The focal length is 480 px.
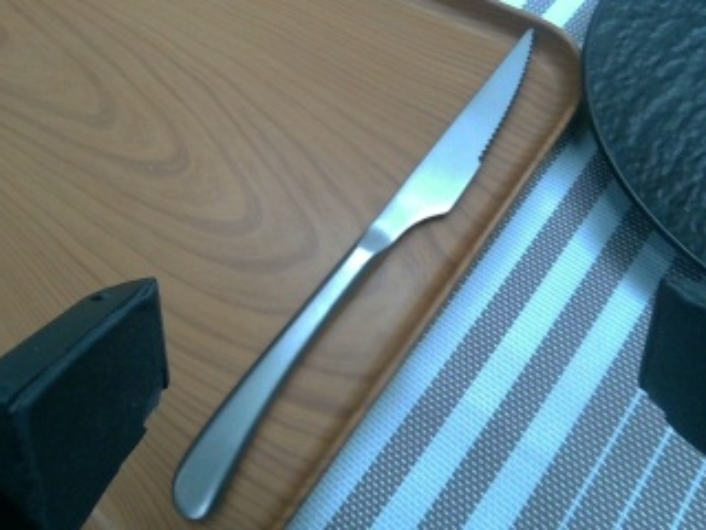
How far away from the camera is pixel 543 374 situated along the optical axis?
0.546 ft

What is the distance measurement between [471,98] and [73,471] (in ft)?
0.651

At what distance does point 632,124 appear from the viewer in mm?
180

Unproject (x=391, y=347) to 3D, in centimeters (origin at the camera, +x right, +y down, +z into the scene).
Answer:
(1.4, 3.0, 17.2)

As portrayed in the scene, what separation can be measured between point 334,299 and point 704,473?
13.3cm

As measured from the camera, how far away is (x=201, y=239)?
196 millimetres

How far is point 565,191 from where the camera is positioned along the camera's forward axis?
0.627 ft

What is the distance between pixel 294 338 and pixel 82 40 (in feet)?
0.652

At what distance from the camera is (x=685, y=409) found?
8.0cm

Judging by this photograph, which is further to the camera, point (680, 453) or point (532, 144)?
point (532, 144)

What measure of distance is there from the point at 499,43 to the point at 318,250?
0.130 meters

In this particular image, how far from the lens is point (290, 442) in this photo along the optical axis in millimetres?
163

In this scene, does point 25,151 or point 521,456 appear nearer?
point 521,456

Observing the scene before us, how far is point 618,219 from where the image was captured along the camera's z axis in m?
0.185

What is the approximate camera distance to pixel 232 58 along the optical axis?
0.231 metres

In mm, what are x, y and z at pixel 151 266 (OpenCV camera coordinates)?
(-81, 0, 193)

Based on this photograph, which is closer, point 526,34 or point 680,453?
point 680,453
